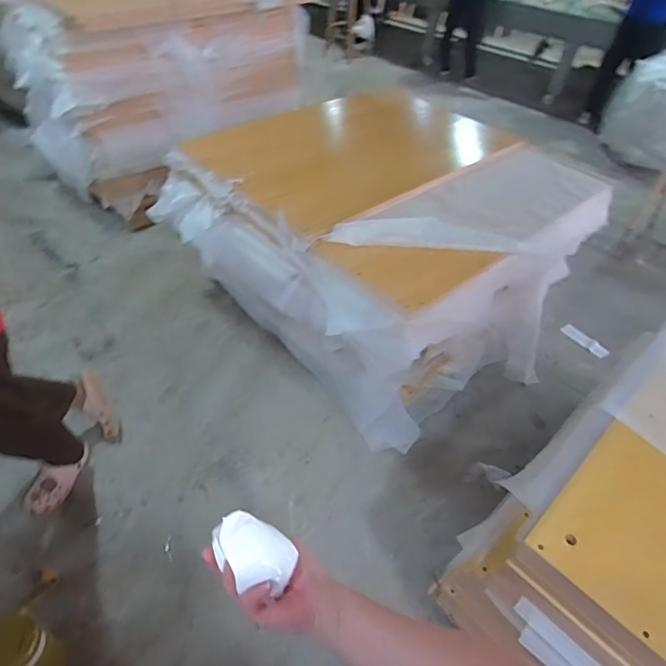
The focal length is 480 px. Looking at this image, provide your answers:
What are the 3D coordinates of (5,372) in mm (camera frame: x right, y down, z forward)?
(-741, 90, 1040)

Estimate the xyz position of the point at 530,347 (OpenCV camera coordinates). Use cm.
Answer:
(76.4, 5.6, 188.9)

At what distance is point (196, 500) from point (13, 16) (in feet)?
7.022

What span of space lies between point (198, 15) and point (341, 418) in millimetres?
1821

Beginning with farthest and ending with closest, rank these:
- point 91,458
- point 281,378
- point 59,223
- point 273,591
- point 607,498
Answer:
point 59,223, point 281,378, point 91,458, point 607,498, point 273,591

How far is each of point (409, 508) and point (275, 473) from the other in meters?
0.441

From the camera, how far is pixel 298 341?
71.40 inches

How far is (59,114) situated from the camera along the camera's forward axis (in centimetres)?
198.7

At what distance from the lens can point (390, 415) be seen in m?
1.633

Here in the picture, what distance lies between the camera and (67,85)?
1.881 m

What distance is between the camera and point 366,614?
44.6 centimetres

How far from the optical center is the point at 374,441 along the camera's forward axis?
1658 millimetres

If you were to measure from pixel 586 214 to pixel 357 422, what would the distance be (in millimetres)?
1039

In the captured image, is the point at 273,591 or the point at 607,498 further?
the point at 607,498

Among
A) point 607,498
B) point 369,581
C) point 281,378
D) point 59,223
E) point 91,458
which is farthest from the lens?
point 59,223

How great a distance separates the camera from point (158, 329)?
6.536 ft

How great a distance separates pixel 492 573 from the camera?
99.9cm

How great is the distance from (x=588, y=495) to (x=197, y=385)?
1.349 m

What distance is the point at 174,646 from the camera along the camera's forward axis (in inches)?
46.52

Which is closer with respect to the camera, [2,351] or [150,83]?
[2,351]

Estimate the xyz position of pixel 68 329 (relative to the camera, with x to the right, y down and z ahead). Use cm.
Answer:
(-104.6, -1.1, 182.4)

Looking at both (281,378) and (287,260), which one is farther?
(281,378)

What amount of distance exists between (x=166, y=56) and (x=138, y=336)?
1207 millimetres
